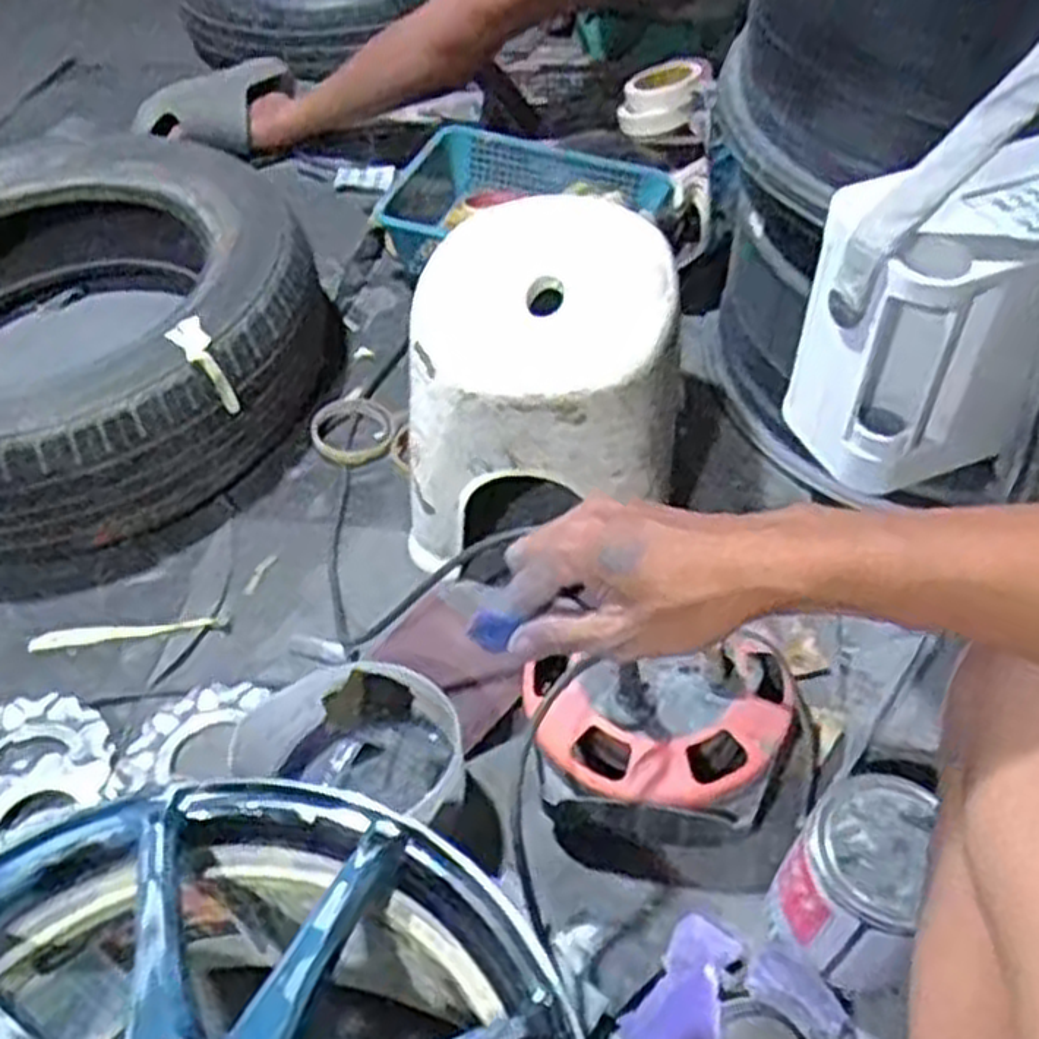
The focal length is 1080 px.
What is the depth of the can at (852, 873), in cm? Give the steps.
Edges: (893, 775), (848, 998)
Physical size ≈ 15.5 cm
Size in pixels = √((893 − 848)² + (998 − 775)²) = 227 px
Depth = focal length × physical size ÷ size in pixels = 1080 × 15.5 ÷ 227 = 73.7 cm
